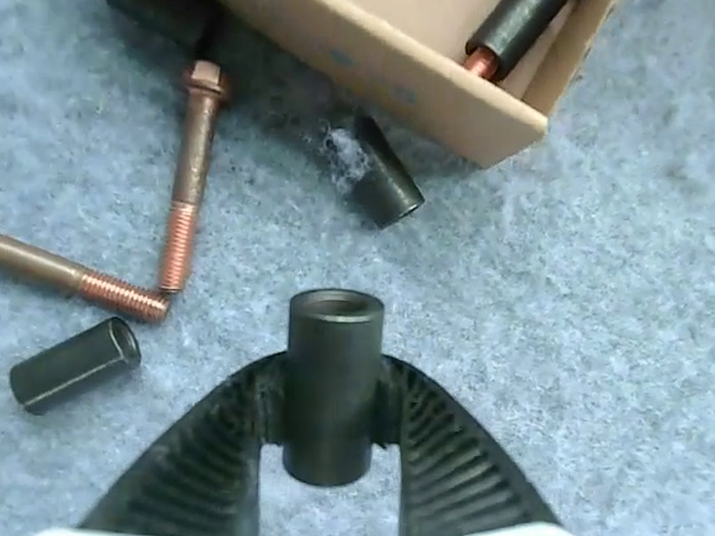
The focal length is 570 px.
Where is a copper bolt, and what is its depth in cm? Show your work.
Location: (204, 79)
Edges: (181, 289), (209, 62)
Apparent span = √((209 - 181)² + (289 - 62)²) = 229 px
Physical span ≈ 7.3 cm
Distance from the camera = focal length × physical span / apparent span = 570 × 7.3 / 229 = 18.2 cm
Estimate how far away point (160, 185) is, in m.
0.193
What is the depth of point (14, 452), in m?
0.188
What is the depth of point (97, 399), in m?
0.190
